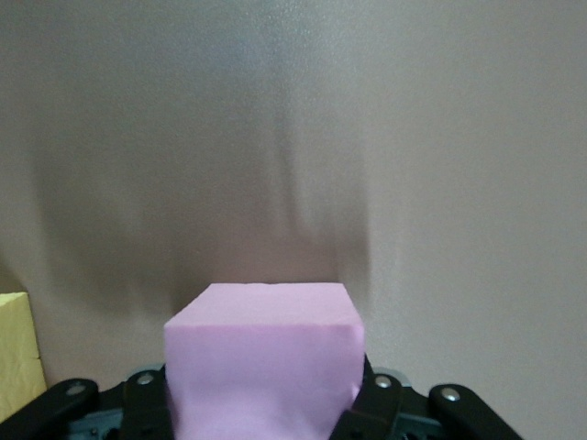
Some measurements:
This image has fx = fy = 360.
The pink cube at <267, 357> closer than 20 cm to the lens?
yes
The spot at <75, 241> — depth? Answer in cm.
15.7
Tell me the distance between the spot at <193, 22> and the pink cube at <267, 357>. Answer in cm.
13.8
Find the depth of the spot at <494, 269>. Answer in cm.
17.8
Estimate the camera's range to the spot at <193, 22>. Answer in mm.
150
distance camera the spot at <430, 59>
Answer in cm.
16.2
